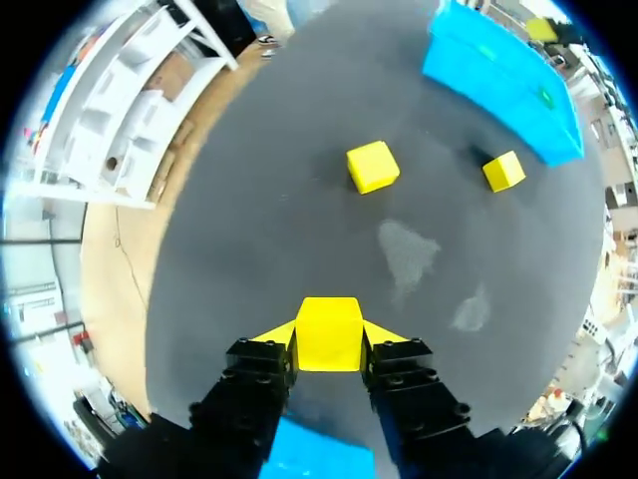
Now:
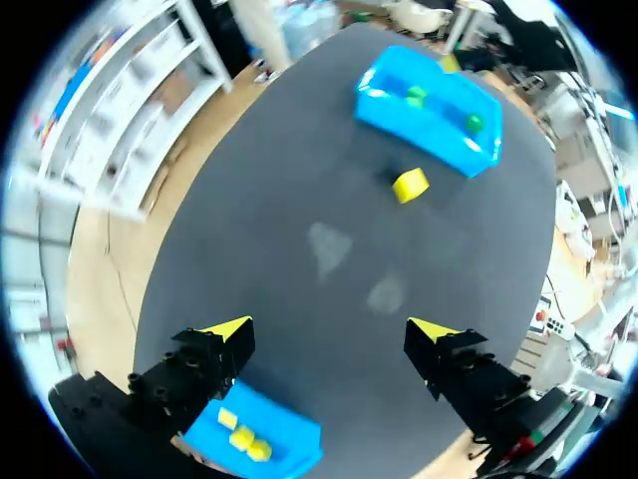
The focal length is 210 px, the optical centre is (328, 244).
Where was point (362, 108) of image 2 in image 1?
[432, 60]
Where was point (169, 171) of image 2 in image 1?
[176, 156]
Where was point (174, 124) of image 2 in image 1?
[177, 108]
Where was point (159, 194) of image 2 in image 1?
[168, 180]
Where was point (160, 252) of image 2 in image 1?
[160, 265]
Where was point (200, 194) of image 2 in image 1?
[206, 179]
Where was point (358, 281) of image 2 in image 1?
[444, 300]
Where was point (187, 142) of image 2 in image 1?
[193, 125]
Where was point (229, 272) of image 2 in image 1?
[259, 294]
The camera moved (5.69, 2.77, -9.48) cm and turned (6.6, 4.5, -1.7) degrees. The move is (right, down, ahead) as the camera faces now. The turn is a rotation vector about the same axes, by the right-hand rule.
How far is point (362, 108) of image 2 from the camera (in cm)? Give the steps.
Match in image 1: (432, 60)
Lens distortion: too large to triangulate
Depth ~ 26.8 cm
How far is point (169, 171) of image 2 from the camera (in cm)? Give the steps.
Match in image 1: (176, 156)
Lens distortion: too large to triangulate
Depth ~ 107.9 cm
